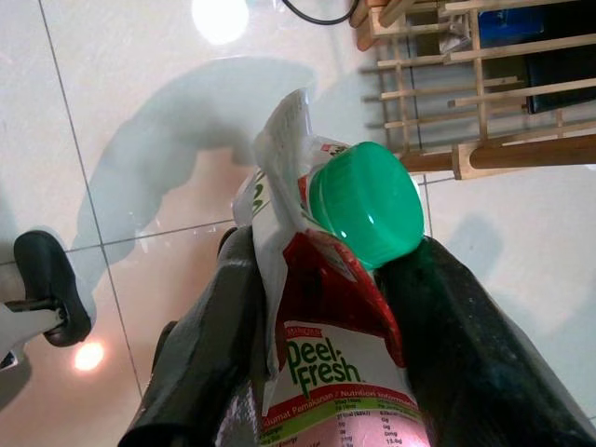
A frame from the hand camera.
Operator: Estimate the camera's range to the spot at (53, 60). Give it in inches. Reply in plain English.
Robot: Relative to the camera, the spot at (53, 60) sits at a depth of 22.6 in.
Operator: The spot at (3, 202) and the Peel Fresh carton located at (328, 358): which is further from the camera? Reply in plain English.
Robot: Between the Peel Fresh carton located at (328, 358) and the spot at (3, 202), the one that lies farther from the camera is the spot at (3, 202).
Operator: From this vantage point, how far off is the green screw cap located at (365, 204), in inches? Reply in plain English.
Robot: From the lens, the green screw cap located at (365, 204) is about 2.8 in away.
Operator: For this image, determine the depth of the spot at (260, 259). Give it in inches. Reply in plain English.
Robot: The spot at (260, 259) has a depth from the camera of 2.9 in.
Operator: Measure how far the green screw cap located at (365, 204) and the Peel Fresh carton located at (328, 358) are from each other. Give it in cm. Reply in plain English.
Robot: The distance separating the green screw cap located at (365, 204) and the Peel Fresh carton located at (328, 358) is roughly 4.2 cm.
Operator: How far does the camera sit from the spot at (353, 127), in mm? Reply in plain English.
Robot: The depth of the spot at (353, 127) is 637 mm.
